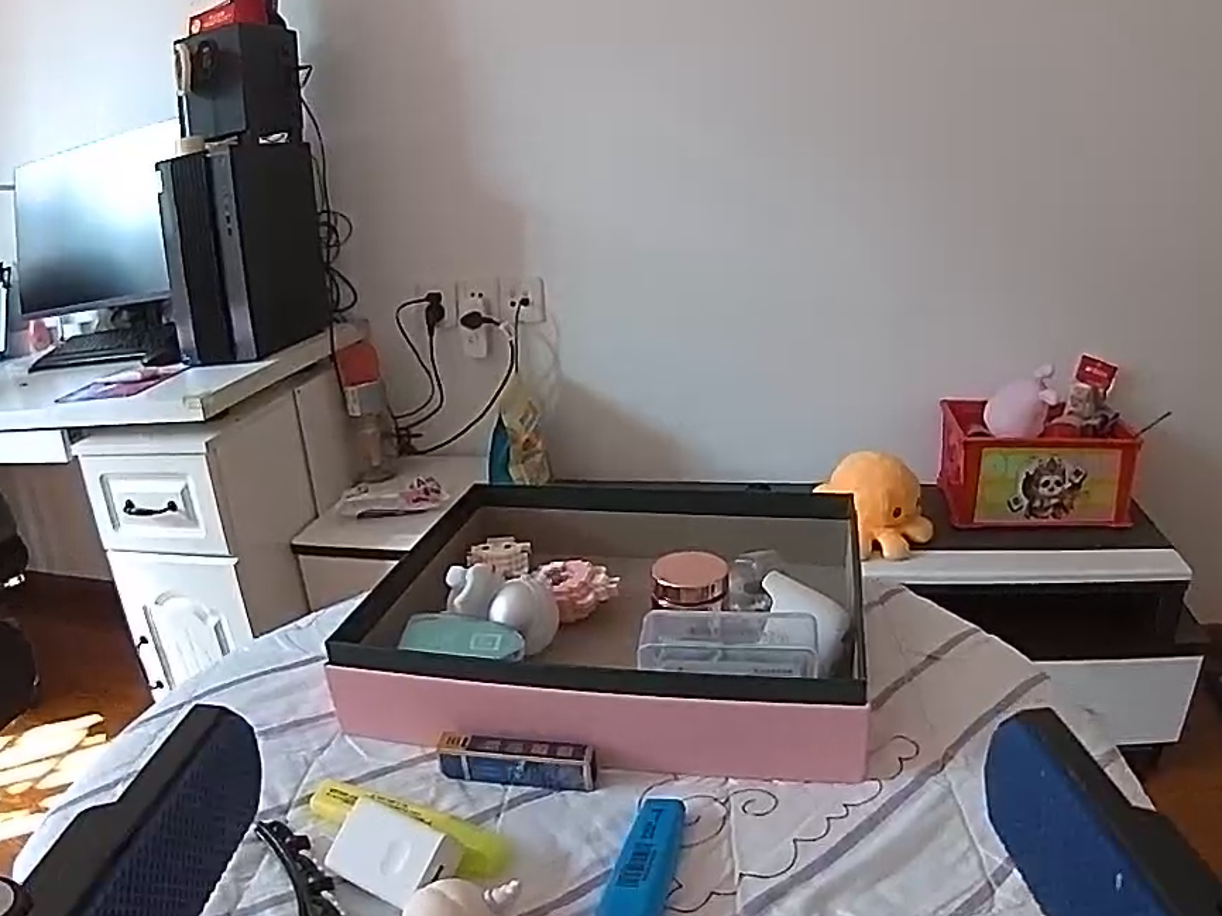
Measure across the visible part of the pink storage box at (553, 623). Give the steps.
Physical span ≈ 28.9 cm
Opposite edges: (350, 615), (862, 636)
Span in pixels = √((862 - 350)² + (636 - 615)²) = 512 px
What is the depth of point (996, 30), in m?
1.291
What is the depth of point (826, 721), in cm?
39.1
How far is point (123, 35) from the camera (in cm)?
156.8
